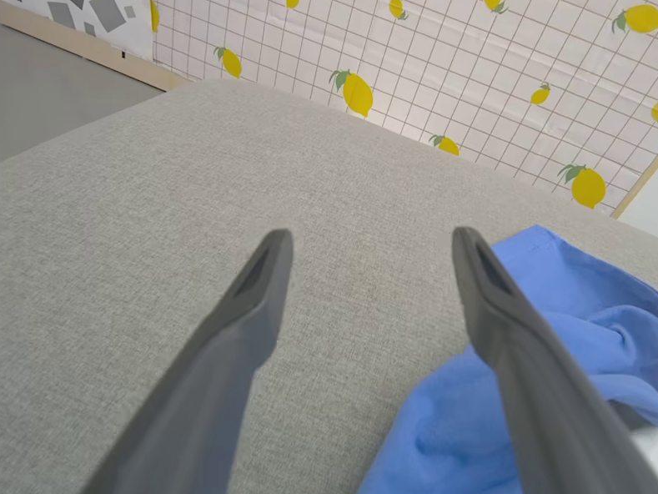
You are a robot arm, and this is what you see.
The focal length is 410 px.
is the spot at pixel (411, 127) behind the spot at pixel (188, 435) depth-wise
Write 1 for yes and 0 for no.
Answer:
1
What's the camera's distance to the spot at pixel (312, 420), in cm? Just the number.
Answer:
20.4
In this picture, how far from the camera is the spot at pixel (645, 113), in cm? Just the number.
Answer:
77.7
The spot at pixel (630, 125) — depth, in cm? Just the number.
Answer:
80.0
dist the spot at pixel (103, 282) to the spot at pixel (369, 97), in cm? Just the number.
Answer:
84.8
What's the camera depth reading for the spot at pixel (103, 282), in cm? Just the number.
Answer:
23.4
